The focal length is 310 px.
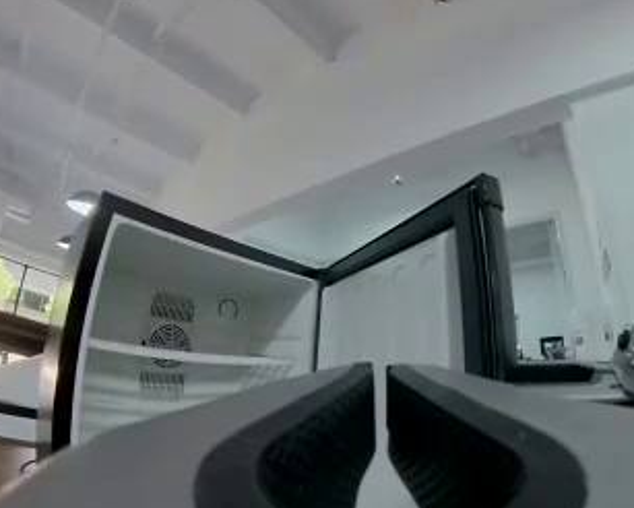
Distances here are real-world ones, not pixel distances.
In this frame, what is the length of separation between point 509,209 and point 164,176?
551.2 centimetres

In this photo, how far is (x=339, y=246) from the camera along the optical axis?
15.712 ft

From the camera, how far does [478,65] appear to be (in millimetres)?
1474

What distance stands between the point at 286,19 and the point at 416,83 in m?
1.426

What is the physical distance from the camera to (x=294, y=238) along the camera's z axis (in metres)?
4.775

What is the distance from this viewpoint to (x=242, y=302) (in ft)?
2.400

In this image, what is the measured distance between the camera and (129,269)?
0.546m

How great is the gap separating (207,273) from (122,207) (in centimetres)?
21.7

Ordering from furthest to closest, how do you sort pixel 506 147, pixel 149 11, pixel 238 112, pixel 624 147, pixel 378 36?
pixel 238 112 → pixel 506 147 → pixel 149 11 → pixel 378 36 → pixel 624 147

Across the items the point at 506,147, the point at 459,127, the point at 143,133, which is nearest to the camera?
the point at 459,127

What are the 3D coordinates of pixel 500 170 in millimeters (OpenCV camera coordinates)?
(2202, -995, 3244)

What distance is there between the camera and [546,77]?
3.777ft

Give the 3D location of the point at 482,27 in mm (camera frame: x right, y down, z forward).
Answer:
(1018, -1462, 1507)

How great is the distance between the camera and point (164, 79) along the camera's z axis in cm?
337.3

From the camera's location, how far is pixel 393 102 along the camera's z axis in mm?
1921

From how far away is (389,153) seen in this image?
182.2 cm

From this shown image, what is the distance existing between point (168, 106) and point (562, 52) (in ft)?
14.401

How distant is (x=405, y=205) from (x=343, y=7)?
2.605m

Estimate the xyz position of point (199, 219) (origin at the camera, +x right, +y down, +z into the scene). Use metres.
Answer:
(-1.473, -0.404, 3.870)

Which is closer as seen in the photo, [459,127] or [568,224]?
[459,127]

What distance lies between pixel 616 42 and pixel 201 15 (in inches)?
133.81

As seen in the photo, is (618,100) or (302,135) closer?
(618,100)
